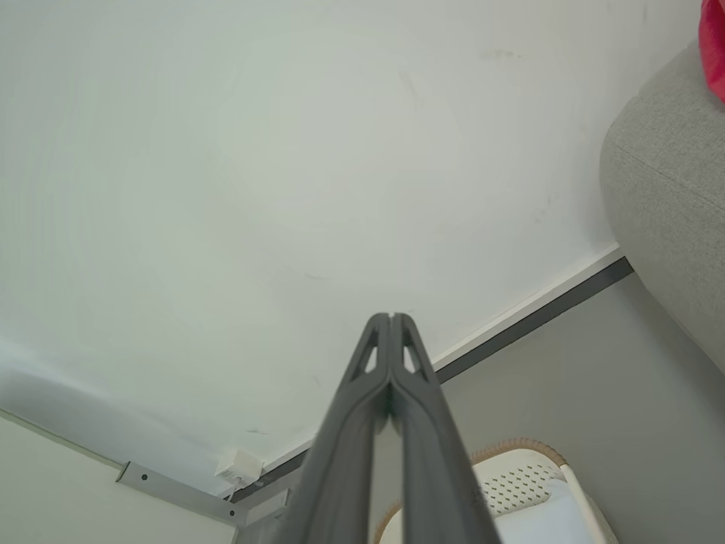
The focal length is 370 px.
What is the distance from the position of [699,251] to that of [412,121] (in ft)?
1.23

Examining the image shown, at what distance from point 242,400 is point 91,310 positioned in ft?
1.15

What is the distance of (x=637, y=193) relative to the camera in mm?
315

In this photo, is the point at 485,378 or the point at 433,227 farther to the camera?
the point at 485,378

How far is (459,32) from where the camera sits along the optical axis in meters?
0.46

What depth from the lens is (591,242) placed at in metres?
0.59

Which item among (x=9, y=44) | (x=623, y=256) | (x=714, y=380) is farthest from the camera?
(x=623, y=256)

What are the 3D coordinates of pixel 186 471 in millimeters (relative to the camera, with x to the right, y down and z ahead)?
(-514, 578, 1068)

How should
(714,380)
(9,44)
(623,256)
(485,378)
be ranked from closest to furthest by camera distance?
(714,380)
(9,44)
(623,256)
(485,378)

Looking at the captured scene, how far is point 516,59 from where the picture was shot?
0.47 meters

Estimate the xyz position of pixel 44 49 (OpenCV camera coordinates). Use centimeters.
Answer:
(-40.4, -28.3, 50.4)

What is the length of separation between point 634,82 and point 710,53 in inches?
9.90

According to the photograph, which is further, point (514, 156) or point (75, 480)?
point (75, 480)

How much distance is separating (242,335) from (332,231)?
12.06 inches

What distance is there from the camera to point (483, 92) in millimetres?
490

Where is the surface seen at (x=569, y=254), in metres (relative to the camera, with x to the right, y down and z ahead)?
(0.350, -0.031, 0.605)

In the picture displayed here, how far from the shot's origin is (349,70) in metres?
0.49

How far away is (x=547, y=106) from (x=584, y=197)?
15.4 centimetres

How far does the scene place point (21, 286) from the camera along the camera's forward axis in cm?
72.6

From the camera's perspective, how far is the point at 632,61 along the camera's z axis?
1.481 feet

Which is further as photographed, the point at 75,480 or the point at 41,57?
the point at 75,480

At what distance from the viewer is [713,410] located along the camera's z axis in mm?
396

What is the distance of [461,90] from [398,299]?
13.83 inches
